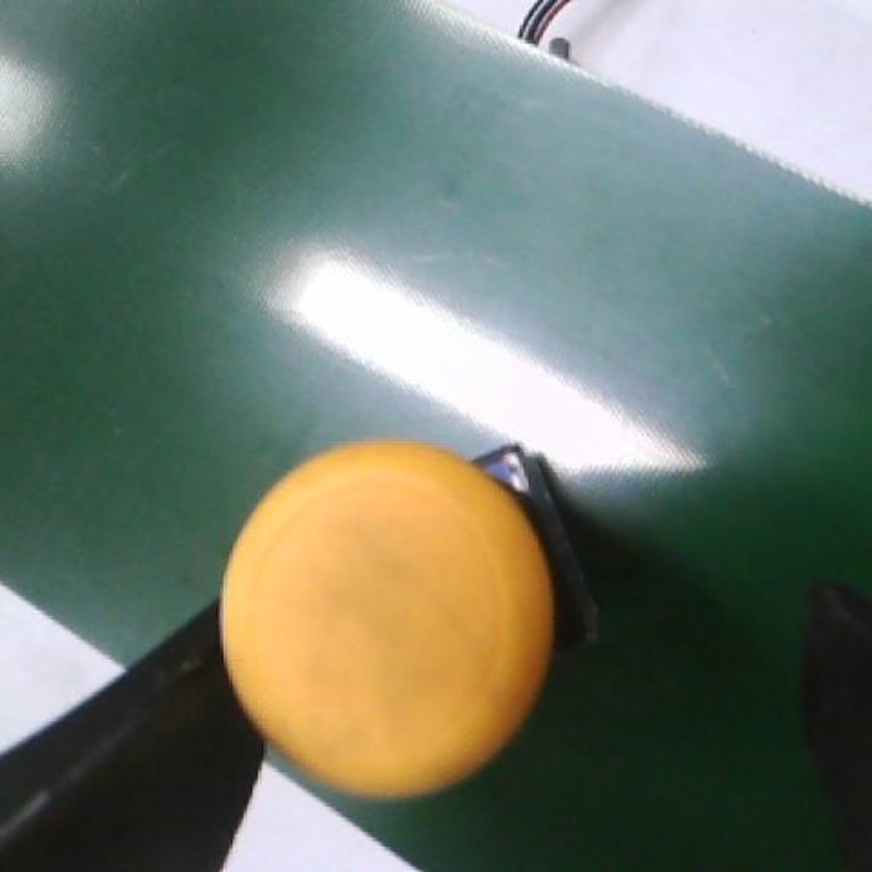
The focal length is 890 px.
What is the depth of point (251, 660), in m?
0.087
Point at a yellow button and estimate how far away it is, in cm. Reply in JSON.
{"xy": [389, 613], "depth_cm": 8.5}
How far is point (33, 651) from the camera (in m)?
0.261
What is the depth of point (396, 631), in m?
0.084
